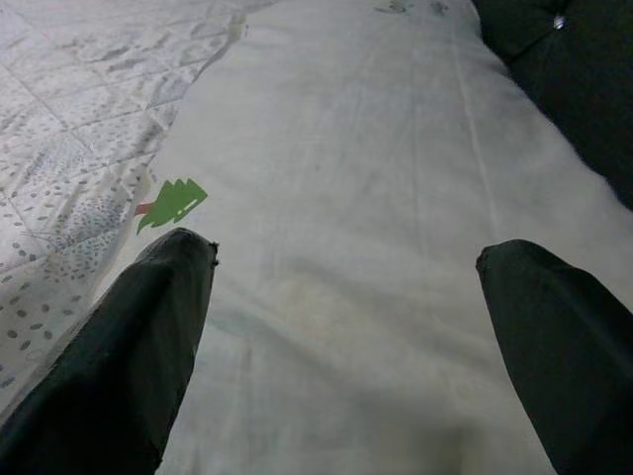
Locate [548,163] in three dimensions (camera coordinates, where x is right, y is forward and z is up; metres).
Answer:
(0.130, 0.227, 0.041)

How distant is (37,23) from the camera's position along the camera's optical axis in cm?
76.0

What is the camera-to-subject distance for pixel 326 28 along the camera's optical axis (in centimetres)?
33.1

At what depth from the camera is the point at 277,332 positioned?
0.582ft

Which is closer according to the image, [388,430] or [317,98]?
[388,430]

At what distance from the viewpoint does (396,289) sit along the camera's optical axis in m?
0.172

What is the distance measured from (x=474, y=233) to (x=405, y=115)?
0.092 m

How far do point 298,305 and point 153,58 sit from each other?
2.163 feet

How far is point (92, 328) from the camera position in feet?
0.200

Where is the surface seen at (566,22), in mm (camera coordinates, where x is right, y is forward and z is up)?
(213, 345, 183)

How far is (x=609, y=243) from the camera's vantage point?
7.25 inches

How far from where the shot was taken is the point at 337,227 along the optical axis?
0.193 metres

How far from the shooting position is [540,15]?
381 mm

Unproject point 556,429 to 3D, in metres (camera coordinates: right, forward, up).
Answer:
(0.043, 0.073, -0.035)

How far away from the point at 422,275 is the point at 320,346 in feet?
0.174

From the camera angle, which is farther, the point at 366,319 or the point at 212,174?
the point at 212,174

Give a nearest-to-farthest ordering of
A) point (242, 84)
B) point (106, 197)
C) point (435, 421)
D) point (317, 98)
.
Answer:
point (435, 421) → point (317, 98) → point (242, 84) → point (106, 197)

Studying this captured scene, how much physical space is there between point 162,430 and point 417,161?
0.590 feet

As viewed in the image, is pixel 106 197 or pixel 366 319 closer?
pixel 366 319

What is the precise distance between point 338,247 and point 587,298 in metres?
0.123

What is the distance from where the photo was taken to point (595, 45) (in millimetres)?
308

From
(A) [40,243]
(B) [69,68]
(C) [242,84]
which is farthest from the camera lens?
(B) [69,68]

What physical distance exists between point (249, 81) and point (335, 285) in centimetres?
18.7
